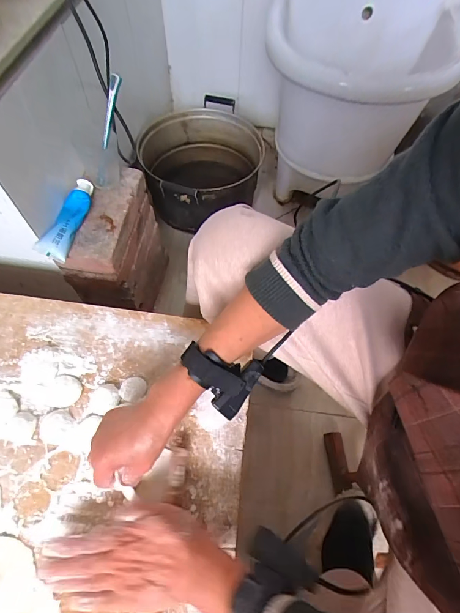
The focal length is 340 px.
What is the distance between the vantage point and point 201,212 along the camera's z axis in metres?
0.94

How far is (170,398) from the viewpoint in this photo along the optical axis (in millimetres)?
348

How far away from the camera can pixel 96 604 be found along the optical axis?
0.34m

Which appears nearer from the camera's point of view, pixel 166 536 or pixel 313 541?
pixel 166 536

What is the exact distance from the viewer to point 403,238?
0.25m

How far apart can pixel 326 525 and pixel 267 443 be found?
19.1 centimetres

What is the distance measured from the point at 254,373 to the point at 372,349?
0.491 feet

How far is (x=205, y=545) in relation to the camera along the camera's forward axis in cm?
33.9

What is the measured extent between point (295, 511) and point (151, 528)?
1.351 ft

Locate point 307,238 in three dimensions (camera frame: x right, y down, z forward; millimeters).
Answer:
(74, -64, 324)

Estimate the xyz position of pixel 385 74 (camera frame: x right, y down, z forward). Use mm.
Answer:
(447, -667, 983)

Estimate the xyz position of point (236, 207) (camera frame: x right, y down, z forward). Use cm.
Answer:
(0.8, -12.2, 42.2)

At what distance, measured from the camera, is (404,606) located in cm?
32.6

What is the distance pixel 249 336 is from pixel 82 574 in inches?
11.66

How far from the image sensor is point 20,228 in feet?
1.82

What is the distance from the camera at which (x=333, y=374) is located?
1.389 ft

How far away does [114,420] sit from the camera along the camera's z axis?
1.228 feet

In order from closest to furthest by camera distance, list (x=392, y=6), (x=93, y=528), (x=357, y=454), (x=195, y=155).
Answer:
(x=93, y=528), (x=357, y=454), (x=392, y=6), (x=195, y=155)

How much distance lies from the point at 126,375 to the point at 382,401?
328 mm

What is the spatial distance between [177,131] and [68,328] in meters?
0.81

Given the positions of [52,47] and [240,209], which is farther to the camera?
[52,47]

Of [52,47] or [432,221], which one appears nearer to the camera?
[432,221]

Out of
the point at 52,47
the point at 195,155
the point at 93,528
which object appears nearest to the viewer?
the point at 93,528
